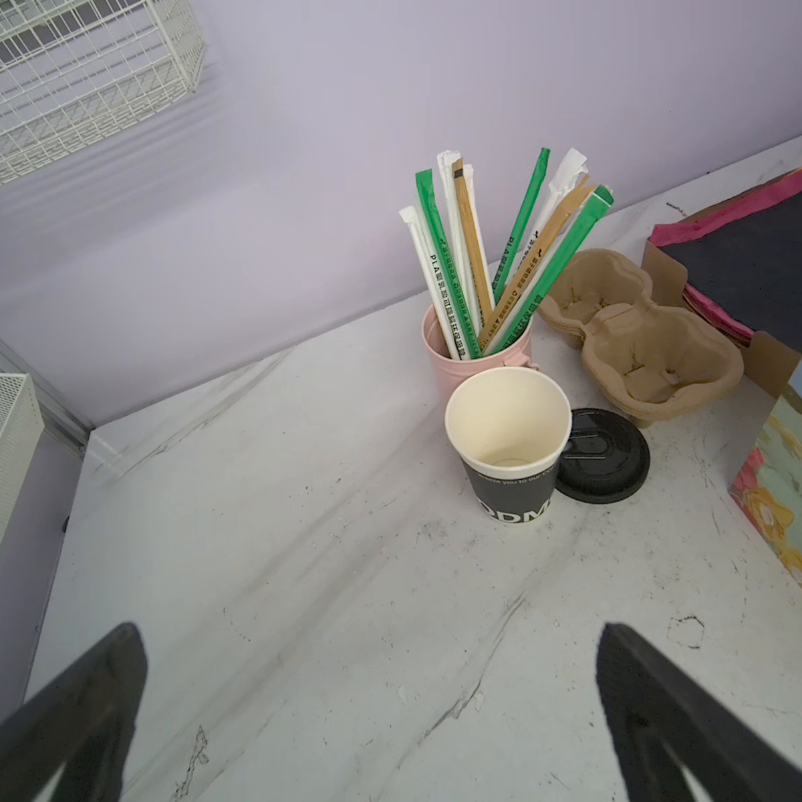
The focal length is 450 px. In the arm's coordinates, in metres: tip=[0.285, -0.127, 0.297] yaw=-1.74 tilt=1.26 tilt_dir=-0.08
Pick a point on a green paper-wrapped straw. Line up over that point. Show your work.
Green paper-wrapped straw: at (541, 165)
Spot straight below the gripper: (492, 801)
Error right in the image ≈ 0.121 m
Error up in the image ≈ 0.328 m
Image right, in the arm's axes = (cos(yaw), sin(yaw)) = (cos(-1.74), sin(-1.74)) = (-0.168, -0.986)
Image up, in the arm's axes = (-sin(yaw), cos(yaw)) = (0.986, -0.168)
Move = error right · image right + error up · image up = 0.121 · (-0.168, -0.986) + 0.328 · (0.986, -0.168) = (0.303, -0.174) m
New position = tip + move = (0.285, -0.127) + (0.303, -0.174) = (0.588, -0.301) m
Distance to move = √(0.303² + (-0.174)²) = 0.349 m
Lined up before moving (within 0.02 m)? 0.349 ≥ 0.02, so no
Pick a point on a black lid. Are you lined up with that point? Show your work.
Black lid: at (603, 466)
Spot straight below the gripper: (492, 801)
Error right in the image ≈ 0.134 m
Error up in the image ≈ 0.195 m
Image right, in the arm's axes = (cos(yaw), sin(yaw)) = (cos(-1.74), sin(-1.74)) = (-0.168, -0.986)
Image up, in the arm's axes = (-sin(yaw), cos(yaw)) = (0.986, -0.168)
Move = error right · image right + error up · image up = 0.134 · (-0.168, -0.986) + 0.195 · (0.986, -0.168) = (0.170, -0.165) m
New position = tip + move = (0.285, -0.127) + (0.170, -0.165) = (0.455, -0.292) m
Distance to move = √(0.170² + (-0.165)²) = 0.237 m
Lined up (within 0.02 m)? 0.237 ≥ 0.02, so no
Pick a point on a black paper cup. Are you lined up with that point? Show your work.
Black paper cup: at (510, 408)
Spot straight below the gripper: (492, 801)
Error right in the image ≈ 0.064 m
Error up in the image ≈ 0.217 m
Image right, in the arm's axes = (cos(yaw), sin(yaw)) = (cos(-1.74), sin(-1.74)) = (-0.168, -0.986)
Image up, in the arm's axes = (-sin(yaw), cos(yaw)) = (0.986, -0.168)
Move = error right · image right + error up · image up = 0.064 · (-0.168, -0.986) + 0.217 · (0.986, -0.168) = (0.203, -0.100) m
New position = tip + move = (0.285, -0.127) + (0.203, -0.100) = (0.488, -0.227) m
Distance to move = √(0.203² + (-0.100)²) = 0.226 m
Lined up (within 0.02 m)? 0.226 ≥ 0.02, so no
